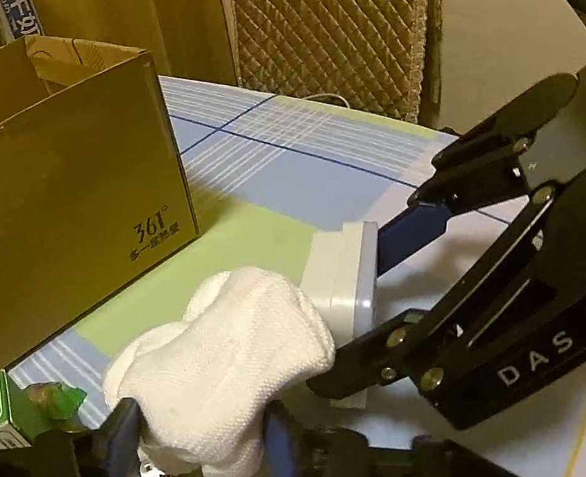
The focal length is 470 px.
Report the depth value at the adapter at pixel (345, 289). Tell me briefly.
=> Estimated at 16.9 cm.
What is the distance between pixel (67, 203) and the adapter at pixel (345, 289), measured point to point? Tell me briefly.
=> About 14.8 cm apart.
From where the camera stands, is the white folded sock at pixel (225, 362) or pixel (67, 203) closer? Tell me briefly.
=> the white folded sock at pixel (225, 362)
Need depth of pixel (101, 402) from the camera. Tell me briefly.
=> I'd say 21.3 cm.
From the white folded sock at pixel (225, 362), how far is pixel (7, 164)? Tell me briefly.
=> Straight line: 14.1 cm.
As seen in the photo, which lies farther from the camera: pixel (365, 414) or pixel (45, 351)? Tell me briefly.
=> The farther one is pixel (45, 351).
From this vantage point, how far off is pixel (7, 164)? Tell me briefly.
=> It's about 18.5 cm away.
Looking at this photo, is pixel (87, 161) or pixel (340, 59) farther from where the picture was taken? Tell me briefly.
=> The farther one is pixel (340, 59).
